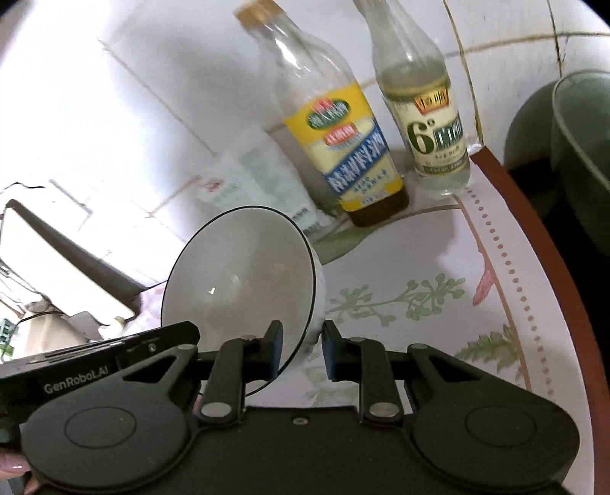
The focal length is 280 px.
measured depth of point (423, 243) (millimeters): 273
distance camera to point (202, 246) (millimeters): 181
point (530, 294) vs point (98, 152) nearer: point (530, 294)
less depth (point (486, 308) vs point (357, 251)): point (486, 308)
